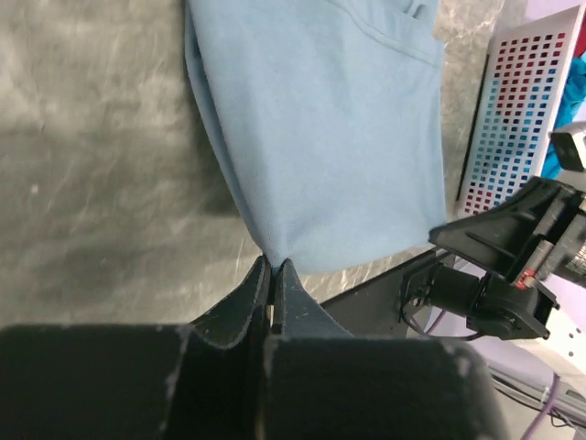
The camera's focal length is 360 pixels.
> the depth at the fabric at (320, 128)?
9.8 inches
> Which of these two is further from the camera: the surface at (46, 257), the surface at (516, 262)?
The surface at (516, 262)
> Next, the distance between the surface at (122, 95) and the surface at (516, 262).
13.6 inches
